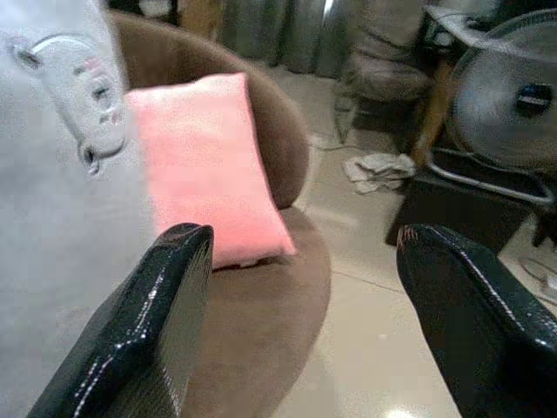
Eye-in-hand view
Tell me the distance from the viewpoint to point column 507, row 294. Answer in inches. 2.6 in
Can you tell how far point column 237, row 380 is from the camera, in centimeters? 50.3 cm
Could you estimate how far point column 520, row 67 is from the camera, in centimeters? 102.0 cm
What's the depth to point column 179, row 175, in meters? 0.606 m
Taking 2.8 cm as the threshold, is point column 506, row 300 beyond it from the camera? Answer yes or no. yes
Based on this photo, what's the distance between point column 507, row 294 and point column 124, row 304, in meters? 0.069 m
